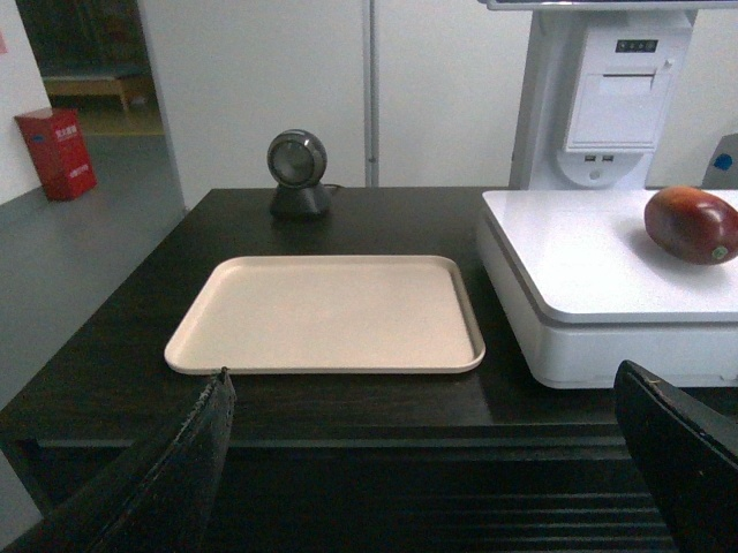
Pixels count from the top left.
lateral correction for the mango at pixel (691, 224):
Right.
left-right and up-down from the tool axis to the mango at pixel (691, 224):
25 cm to the right, then 8 cm down.
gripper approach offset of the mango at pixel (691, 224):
28 cm.
